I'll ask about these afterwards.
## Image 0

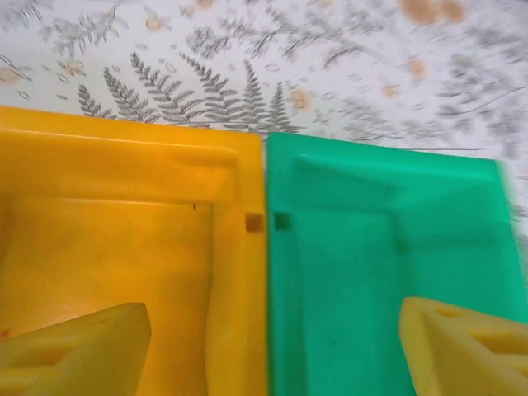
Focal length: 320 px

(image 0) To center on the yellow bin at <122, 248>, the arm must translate left.
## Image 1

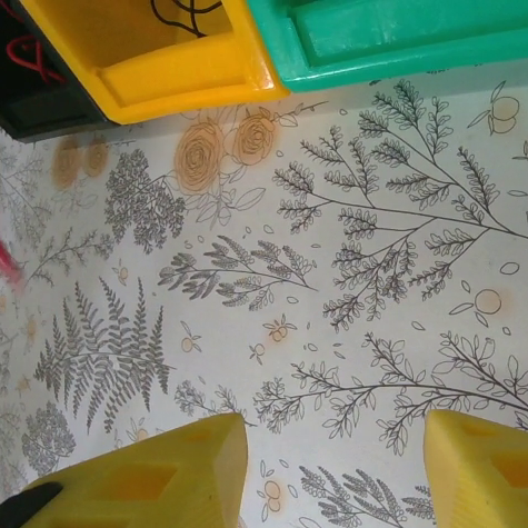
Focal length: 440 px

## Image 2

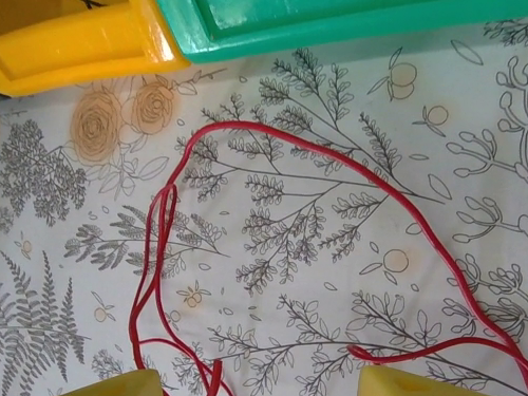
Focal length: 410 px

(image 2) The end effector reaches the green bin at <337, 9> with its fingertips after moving 0.025 m right, 0.080 m up and 0.075 m forward.
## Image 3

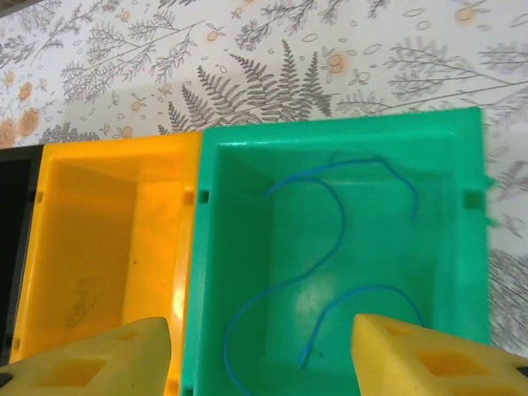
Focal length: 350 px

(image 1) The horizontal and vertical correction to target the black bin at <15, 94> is 0.217 m left and 0.054 m up.
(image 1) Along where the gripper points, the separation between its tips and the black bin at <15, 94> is 0.253 m.
